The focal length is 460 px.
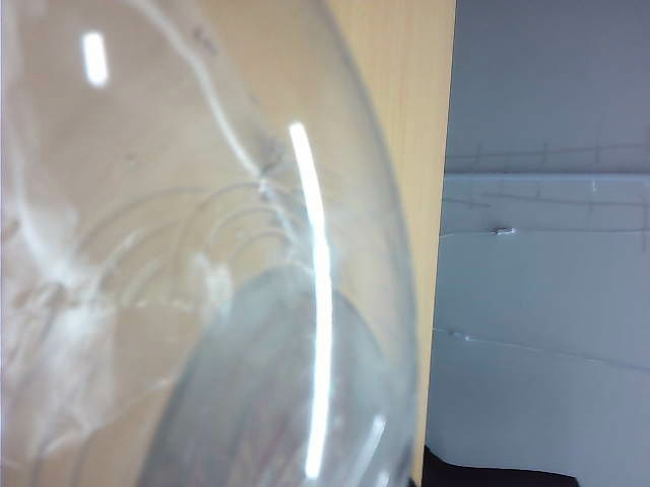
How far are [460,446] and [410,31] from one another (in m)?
1.679

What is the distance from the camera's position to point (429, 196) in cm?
60.7

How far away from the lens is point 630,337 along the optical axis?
5.117ft

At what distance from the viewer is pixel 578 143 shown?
164.2cm

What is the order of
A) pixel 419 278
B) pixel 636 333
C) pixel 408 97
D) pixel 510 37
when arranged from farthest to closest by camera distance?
pixel 510 37 → pixel 636 333 → pixel 419 278 → pixel 408 97

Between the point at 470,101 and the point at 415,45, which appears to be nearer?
the point at 415,45

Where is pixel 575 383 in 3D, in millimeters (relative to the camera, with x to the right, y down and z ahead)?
(859, 496, 1631)

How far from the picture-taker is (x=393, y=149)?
1.594 feet

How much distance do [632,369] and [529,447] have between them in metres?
0.449

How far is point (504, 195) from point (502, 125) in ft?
0.876

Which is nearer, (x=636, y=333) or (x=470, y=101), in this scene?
(x=636, y=333)

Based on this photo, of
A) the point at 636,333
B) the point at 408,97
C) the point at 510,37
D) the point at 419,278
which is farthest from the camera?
the point at 510,37

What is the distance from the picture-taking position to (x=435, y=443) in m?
1.820

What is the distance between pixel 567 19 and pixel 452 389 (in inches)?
56.31

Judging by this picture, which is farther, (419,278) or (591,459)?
(591,459)

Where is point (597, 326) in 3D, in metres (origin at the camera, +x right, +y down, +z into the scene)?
(0.921, 0.291, 1.603)

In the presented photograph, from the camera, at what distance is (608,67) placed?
1601 mm

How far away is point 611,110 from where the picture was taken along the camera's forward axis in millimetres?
1596

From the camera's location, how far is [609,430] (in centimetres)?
158.3

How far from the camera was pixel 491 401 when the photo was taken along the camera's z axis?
68.71 inches

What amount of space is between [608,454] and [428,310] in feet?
4.597

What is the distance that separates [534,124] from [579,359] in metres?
0.859

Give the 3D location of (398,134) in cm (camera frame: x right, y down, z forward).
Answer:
(7.3, -11.6, 49.6)
